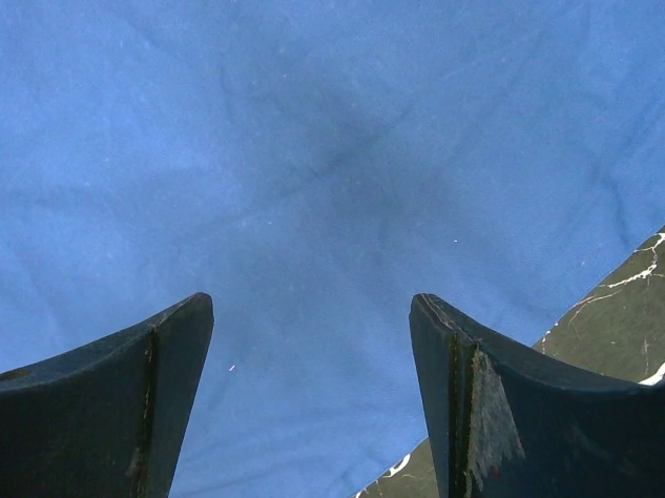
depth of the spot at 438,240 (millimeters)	226
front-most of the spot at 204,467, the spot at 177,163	spot at 177,163
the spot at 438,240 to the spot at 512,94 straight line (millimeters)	82
